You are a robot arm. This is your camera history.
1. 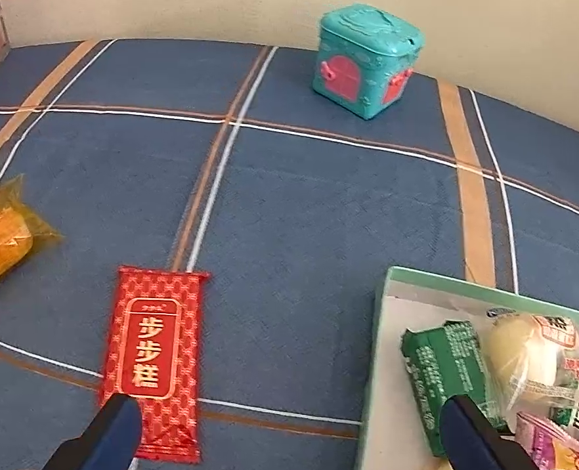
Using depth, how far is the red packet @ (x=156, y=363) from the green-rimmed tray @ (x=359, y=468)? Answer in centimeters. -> Around 12.4 centimetres.
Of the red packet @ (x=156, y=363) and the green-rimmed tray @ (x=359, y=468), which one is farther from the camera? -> The farther one is the red packet.
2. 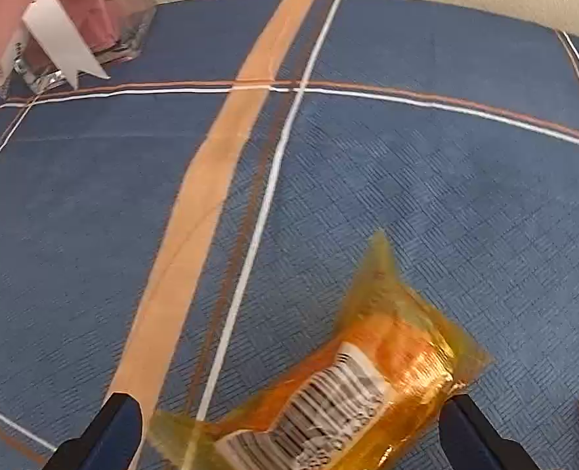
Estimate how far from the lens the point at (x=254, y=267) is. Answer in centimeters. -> The depth is 17.5 centimetres.
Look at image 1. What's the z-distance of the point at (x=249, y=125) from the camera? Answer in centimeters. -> That's 33.9 centimetres.
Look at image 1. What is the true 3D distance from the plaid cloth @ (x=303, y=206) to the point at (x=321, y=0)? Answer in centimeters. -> I get 29.2 centimetres.
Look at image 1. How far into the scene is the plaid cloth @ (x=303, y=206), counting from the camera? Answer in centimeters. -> I'd estimate 29.2 centimetres.
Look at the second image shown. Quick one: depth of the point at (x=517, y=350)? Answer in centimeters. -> Depth: 14.2 centimetres.
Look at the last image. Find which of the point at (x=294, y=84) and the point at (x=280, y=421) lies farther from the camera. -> the point at (x=294, y=84)
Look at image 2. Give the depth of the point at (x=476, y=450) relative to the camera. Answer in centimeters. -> It's roughly 7.6 centimetres from the lens.
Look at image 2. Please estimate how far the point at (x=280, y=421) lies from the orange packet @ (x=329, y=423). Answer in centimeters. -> 1.3 centimetres or so.
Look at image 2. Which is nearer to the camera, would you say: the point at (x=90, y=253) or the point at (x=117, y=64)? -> The point at (x=90, y=253) is closer.
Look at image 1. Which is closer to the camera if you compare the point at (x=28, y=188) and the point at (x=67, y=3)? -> The point at (x=28, y=188), by the look of it.
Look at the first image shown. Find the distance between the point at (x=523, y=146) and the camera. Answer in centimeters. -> Maybe 38.4 centimetres.
